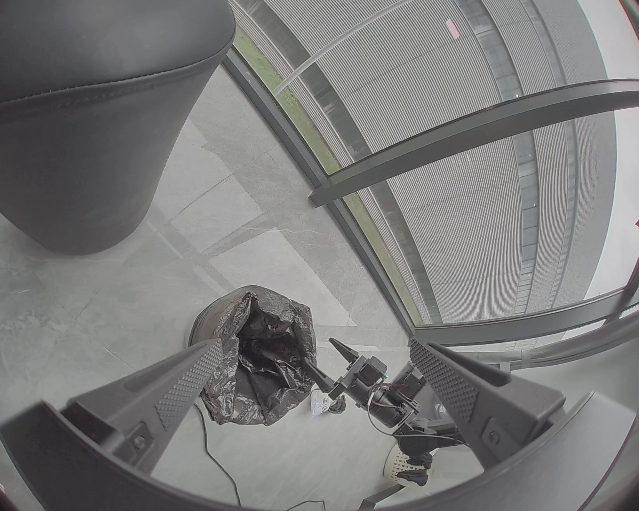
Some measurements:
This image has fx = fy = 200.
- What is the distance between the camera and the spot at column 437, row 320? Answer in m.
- 1.518 m
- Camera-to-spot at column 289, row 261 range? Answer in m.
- 0.739 m
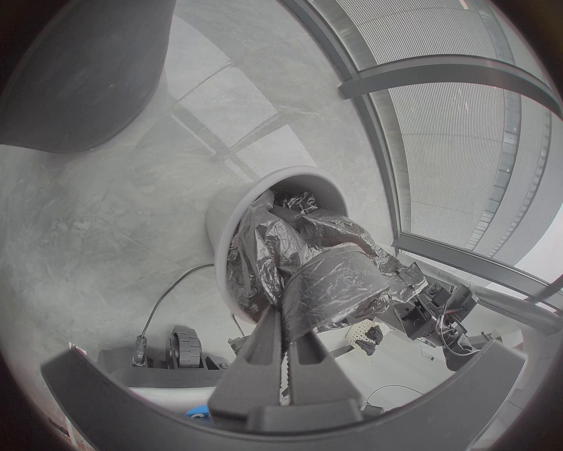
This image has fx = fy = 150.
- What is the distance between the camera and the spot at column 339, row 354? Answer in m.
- 1.204 m
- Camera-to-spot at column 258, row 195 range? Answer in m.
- 0.139 m
